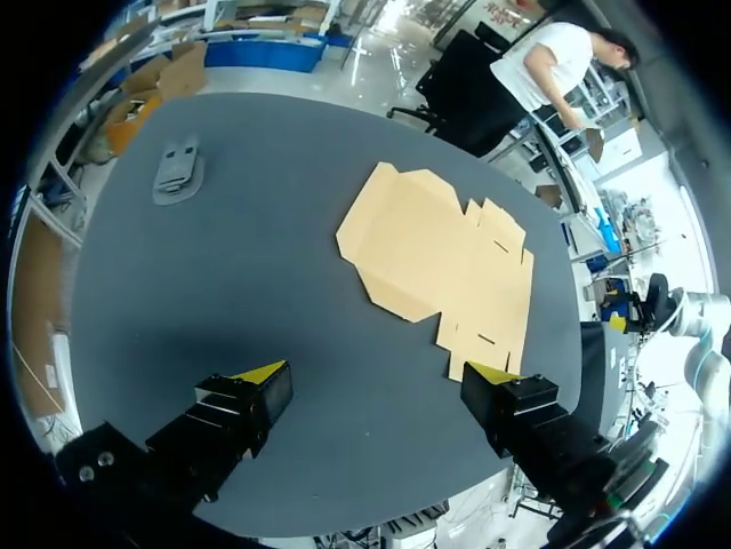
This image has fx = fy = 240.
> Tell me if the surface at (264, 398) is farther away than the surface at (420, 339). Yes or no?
no
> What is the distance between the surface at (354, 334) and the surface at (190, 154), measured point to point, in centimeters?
33.7 cm
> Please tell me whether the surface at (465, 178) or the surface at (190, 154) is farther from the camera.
the surface at (465, 178)
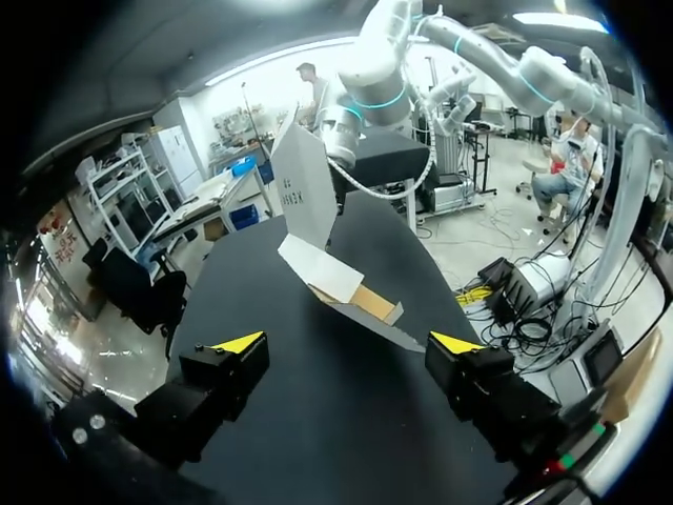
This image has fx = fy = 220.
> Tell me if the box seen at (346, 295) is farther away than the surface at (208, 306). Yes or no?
no
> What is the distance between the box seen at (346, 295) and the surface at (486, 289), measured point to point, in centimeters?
124.5 cm
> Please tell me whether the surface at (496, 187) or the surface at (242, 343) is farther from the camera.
the surface at (496, 187)
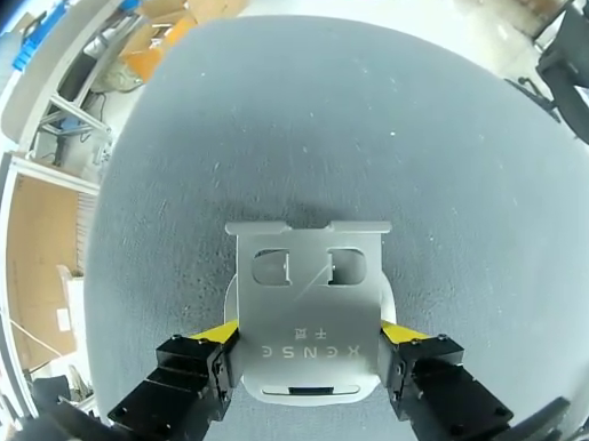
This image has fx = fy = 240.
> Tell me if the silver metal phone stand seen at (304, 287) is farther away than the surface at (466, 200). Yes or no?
no
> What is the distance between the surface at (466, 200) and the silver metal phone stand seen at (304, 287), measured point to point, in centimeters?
10.9 cm
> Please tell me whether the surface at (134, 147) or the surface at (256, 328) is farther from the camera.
the surface at (134, 147)
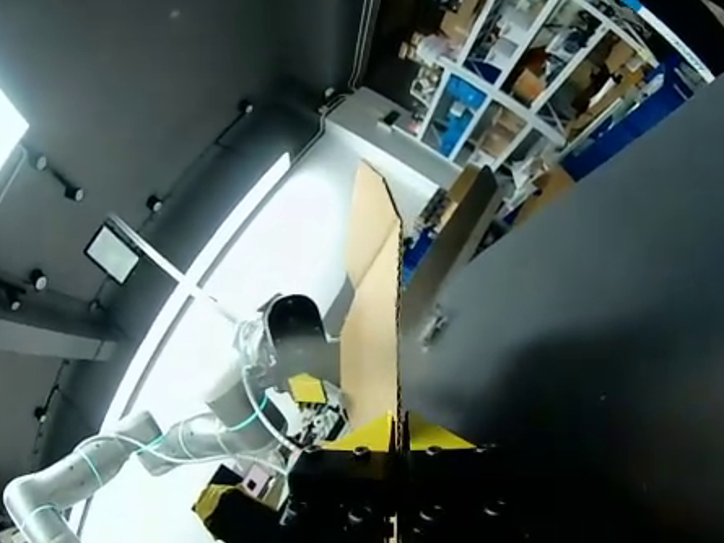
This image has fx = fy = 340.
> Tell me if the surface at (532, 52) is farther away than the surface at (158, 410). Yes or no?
no
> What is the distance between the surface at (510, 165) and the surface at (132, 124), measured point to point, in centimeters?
371.3 cm
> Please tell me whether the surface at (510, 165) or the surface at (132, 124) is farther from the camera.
the surface at (510, 165)
